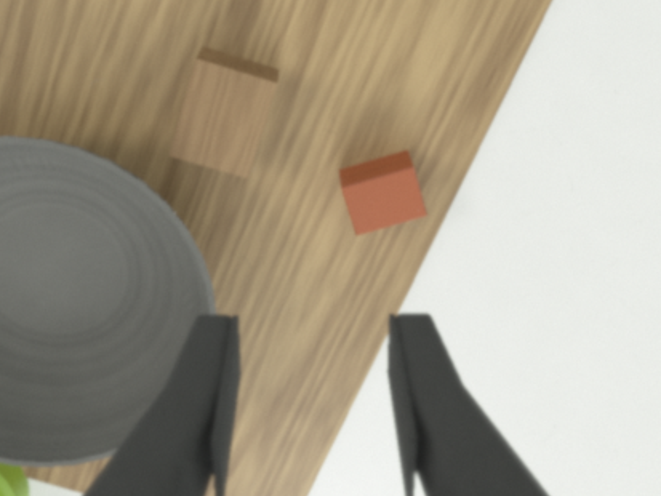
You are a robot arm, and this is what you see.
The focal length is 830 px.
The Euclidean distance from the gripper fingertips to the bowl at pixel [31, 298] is 0.343m.
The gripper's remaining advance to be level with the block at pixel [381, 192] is 0.254m.
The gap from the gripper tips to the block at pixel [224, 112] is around 0.259m.
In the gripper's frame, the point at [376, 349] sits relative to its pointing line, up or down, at 0.188m down.
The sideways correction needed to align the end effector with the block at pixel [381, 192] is 0.032m right.
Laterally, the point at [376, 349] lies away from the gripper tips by 0.034m right.
